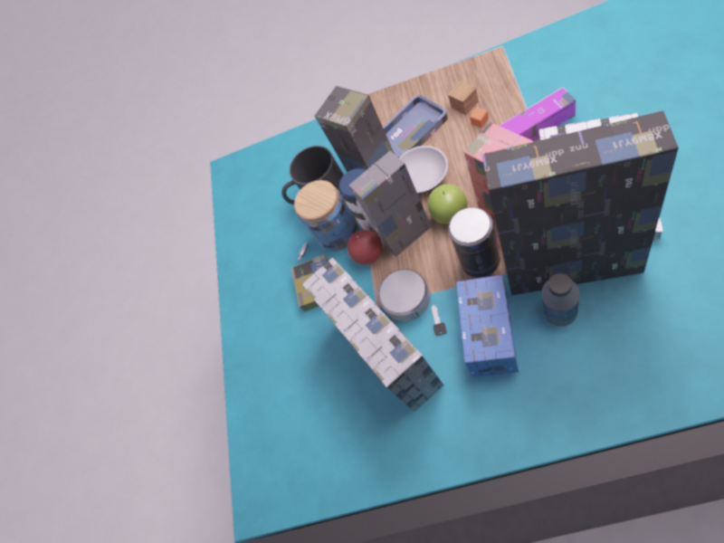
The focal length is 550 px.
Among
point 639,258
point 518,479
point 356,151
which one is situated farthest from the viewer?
point 356,151

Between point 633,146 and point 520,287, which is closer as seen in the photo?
point 633,146

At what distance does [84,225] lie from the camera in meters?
2.650

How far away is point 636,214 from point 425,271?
36.1 centimetres

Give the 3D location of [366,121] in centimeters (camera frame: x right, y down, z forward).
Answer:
(0.8, -25.3, 92.3)

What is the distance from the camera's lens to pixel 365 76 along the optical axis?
2477 millimetres

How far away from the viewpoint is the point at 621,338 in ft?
2.614

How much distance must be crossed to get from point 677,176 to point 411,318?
0.483 m

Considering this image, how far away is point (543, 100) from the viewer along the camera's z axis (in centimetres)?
97.1

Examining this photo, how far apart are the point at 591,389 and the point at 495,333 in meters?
0.158

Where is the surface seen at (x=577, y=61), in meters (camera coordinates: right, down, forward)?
(0.411, -0.399, 1.039)

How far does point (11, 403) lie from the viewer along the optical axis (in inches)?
90.65

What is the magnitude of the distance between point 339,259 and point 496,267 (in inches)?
11.37

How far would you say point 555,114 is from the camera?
3.145ft

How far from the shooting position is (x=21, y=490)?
6.868ft

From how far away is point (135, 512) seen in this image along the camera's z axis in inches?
74.72

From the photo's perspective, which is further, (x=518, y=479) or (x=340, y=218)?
(x=340, y=218)
